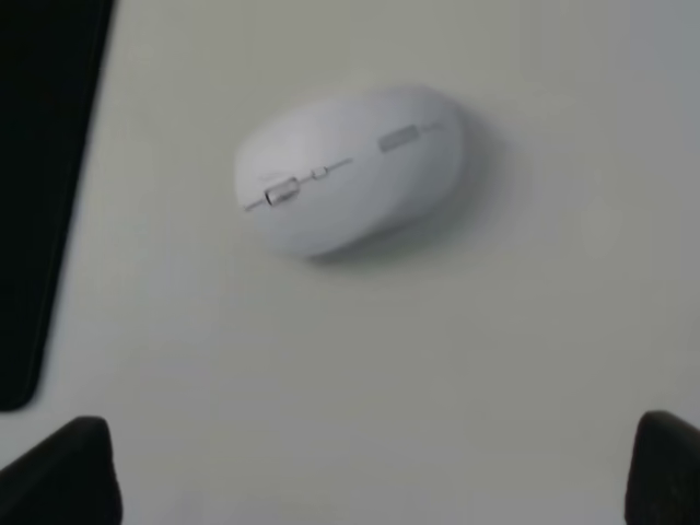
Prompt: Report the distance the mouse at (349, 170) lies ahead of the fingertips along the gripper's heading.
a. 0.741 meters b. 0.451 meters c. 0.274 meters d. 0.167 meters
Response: d

